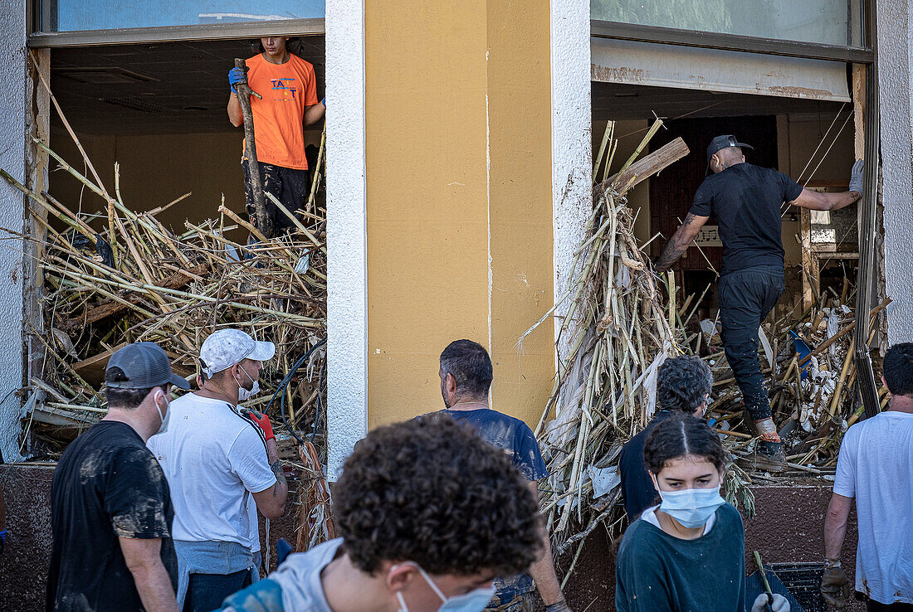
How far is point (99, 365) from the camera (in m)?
5.027
